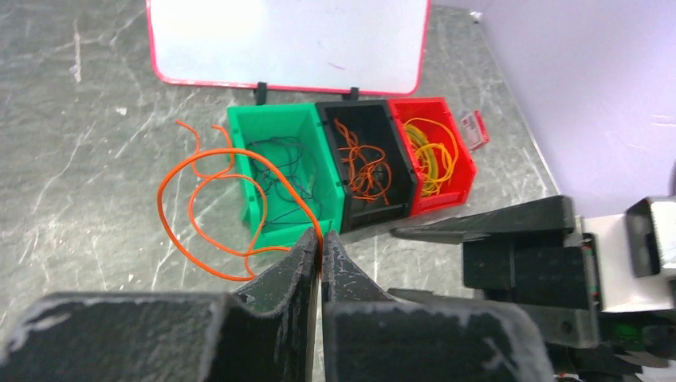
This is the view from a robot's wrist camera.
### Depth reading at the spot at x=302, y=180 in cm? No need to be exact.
51

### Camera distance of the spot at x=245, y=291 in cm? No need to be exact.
8

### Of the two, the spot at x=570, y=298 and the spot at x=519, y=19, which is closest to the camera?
spot at x=570, y=298

